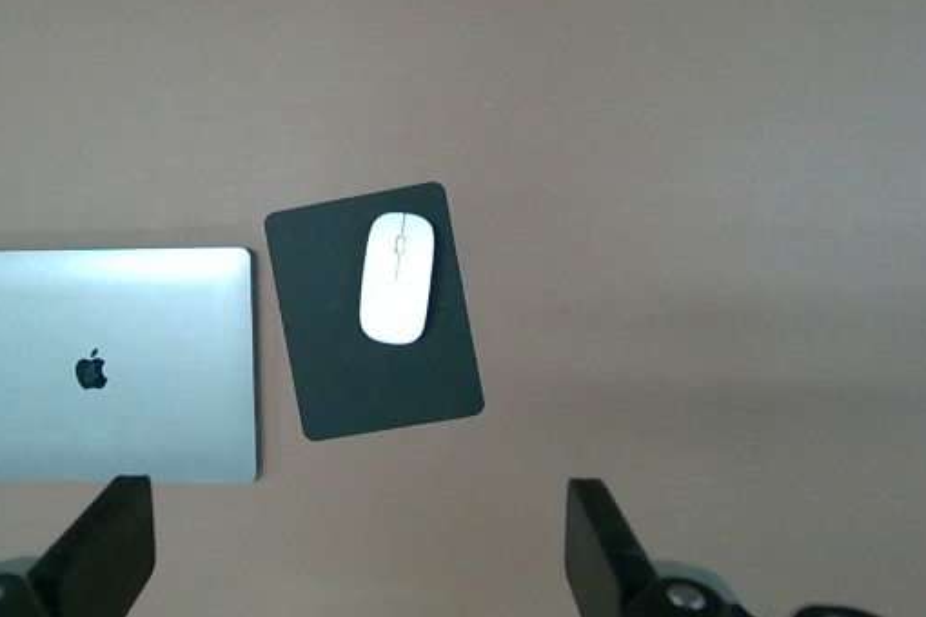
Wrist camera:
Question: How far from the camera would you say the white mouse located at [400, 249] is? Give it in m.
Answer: Roughly 0.604 meters.

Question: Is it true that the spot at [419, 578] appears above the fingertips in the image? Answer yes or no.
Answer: No.

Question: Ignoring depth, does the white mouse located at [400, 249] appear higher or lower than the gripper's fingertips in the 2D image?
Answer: Higher.

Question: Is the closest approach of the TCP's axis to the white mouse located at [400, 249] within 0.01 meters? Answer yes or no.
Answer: no

